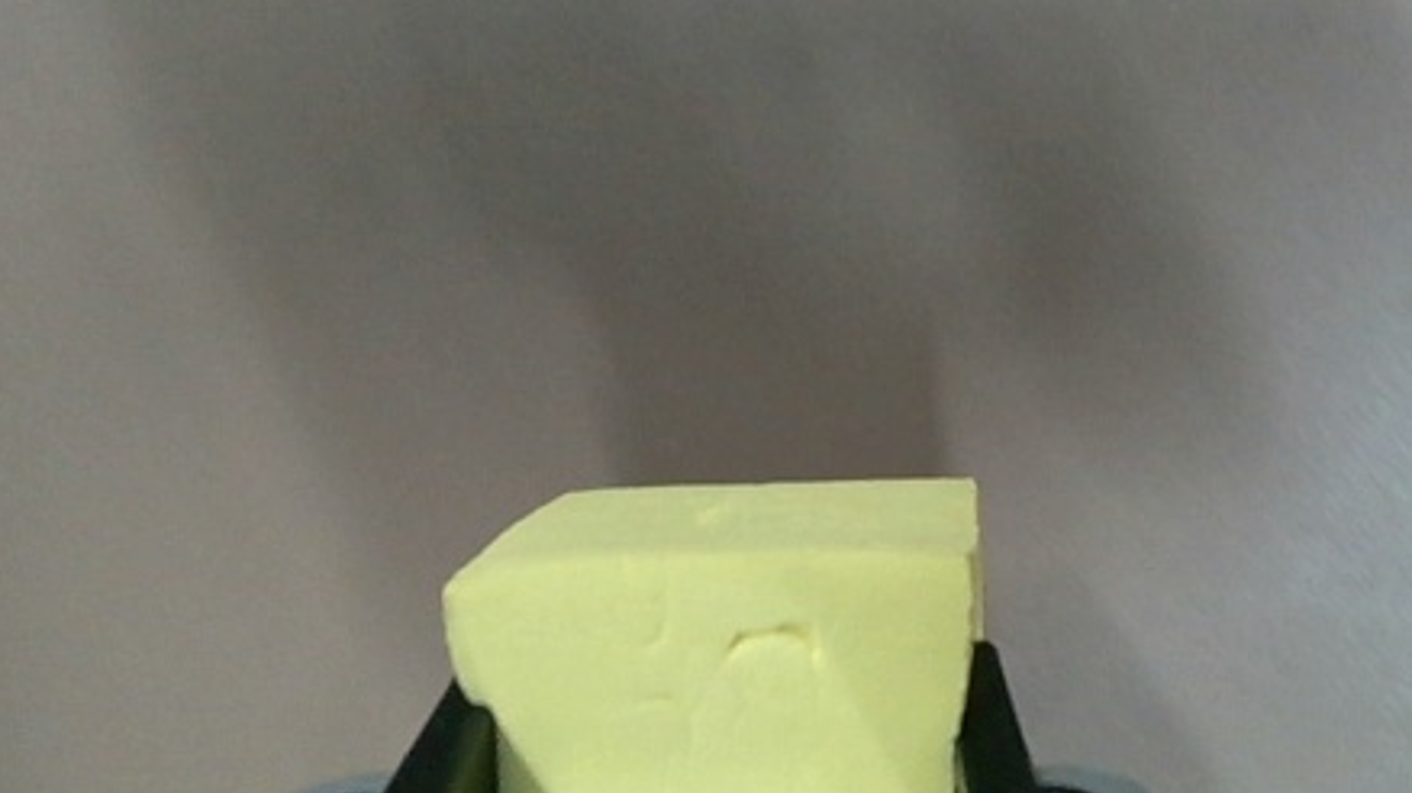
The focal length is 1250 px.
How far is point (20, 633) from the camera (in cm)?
31.9
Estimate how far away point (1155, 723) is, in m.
0.230
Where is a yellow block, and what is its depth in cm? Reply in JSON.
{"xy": [720, 672], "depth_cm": 13.2}
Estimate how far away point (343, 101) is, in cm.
27.9
